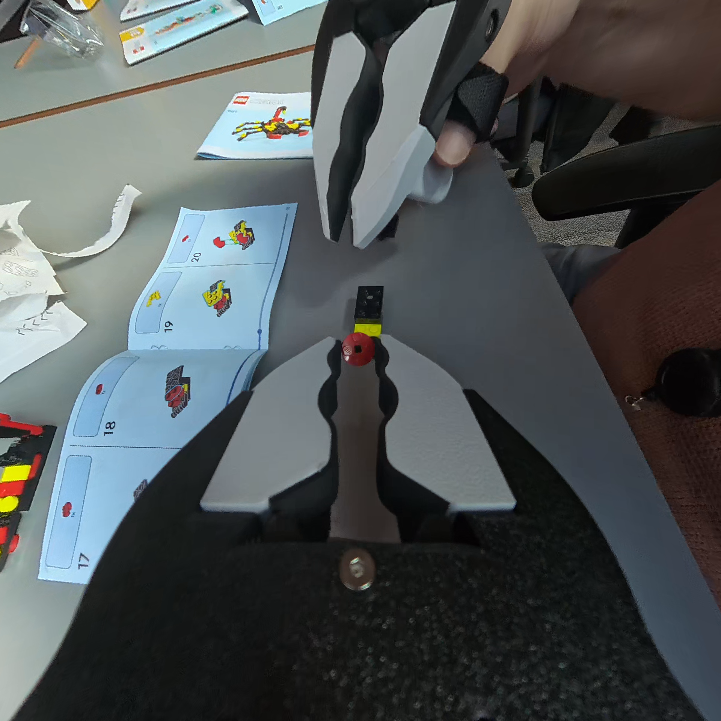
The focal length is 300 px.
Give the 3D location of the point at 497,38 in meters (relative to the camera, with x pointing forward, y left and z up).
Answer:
(0.129, -0.059, 0.137)

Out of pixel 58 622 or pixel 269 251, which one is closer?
pixel 58 622

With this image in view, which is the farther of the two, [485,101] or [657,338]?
[657,338]

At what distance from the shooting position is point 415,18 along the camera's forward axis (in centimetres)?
12.2

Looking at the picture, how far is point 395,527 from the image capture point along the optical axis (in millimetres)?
145

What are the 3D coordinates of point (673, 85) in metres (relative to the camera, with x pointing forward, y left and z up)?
(0.186, -0.192, 0.169)

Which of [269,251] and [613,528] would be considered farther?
[269,251]

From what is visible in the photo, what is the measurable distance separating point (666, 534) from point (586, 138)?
92.5 cm

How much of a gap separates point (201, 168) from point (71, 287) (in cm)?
15.5

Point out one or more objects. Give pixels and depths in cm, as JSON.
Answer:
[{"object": "grey table", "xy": [448, 312], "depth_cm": 18.9}]

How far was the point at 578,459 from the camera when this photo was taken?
0.146 m

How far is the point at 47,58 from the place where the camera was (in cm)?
45.2

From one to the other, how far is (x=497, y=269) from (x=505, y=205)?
2.27 inches

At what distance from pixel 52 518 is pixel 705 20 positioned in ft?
1.426

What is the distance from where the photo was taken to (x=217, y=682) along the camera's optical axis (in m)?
0.039

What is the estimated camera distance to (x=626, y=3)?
0.160m

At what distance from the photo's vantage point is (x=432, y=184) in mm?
159

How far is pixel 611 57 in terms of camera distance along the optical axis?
18.0cm
